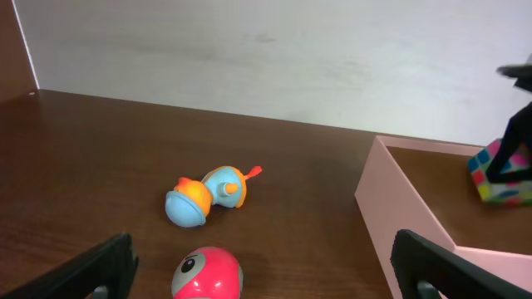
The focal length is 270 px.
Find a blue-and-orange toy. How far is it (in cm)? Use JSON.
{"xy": [220, 190], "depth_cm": 32.9}
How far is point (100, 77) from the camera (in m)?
0.613
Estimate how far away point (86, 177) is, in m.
0.379
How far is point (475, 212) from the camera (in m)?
0.318
